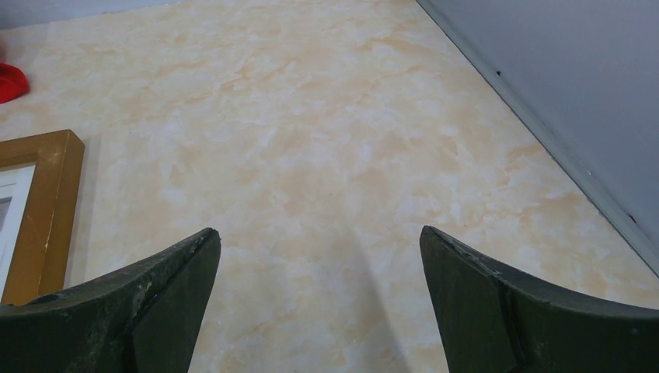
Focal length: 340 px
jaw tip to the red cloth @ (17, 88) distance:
35 centimeters
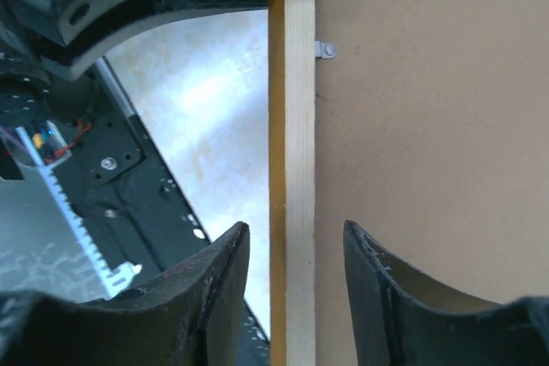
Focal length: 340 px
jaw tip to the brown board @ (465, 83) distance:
17 centimeters
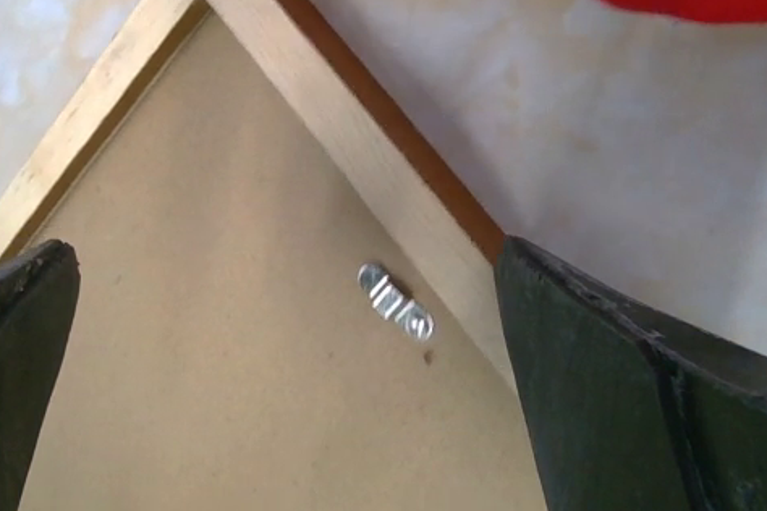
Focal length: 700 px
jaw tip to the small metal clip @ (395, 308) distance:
4 centimeters
